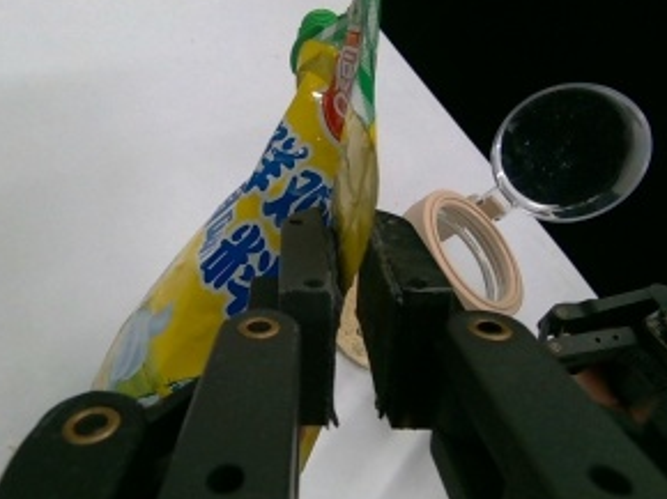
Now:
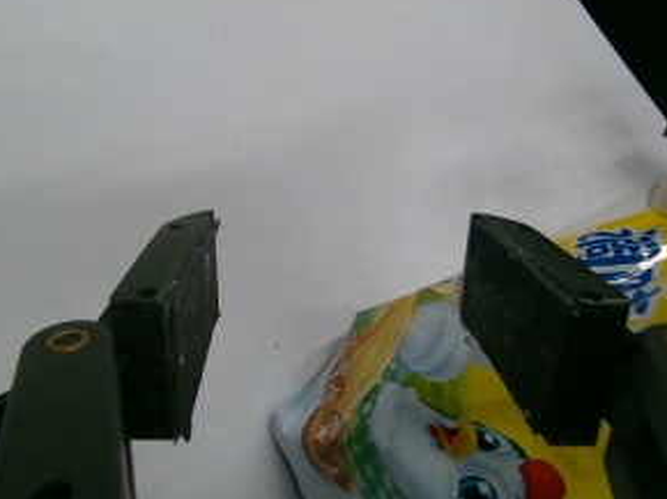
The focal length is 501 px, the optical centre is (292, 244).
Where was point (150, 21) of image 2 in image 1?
out of view
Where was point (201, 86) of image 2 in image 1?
out of view
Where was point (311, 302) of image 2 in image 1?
[58, 387]
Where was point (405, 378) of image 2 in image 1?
hidden
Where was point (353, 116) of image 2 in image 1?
[115, 173]
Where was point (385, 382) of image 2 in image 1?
hidden
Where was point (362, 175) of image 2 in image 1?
[125, 236]
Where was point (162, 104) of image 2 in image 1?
out of view
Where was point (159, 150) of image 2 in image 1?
out of view
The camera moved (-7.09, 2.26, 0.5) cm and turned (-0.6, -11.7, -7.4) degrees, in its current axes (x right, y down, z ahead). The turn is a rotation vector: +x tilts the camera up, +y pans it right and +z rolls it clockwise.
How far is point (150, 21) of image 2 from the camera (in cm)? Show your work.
In image 1: out of view, so can't triangulate
Depth ≈ 24.9 cm
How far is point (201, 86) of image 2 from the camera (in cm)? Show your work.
In image 1: out of view, so can't triangulate
Depth ≈ 24.8 cm
